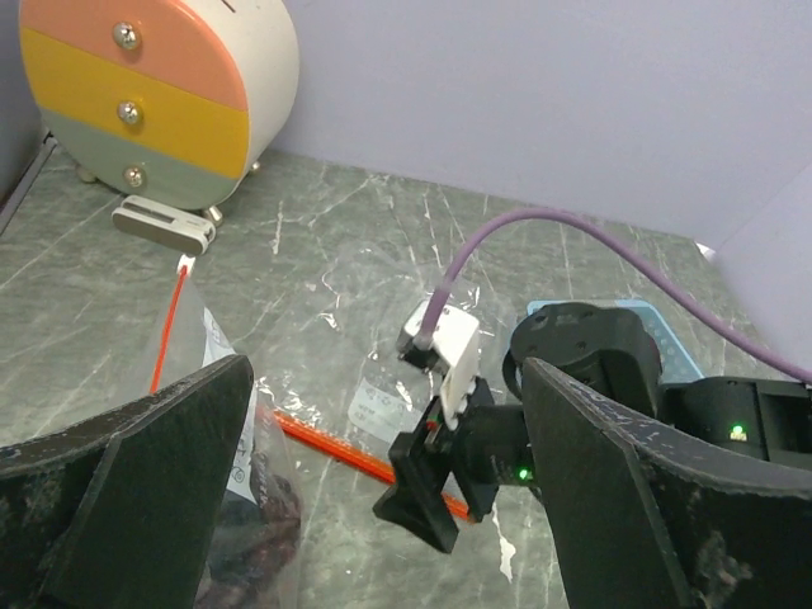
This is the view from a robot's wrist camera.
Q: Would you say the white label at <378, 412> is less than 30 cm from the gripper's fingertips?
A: no
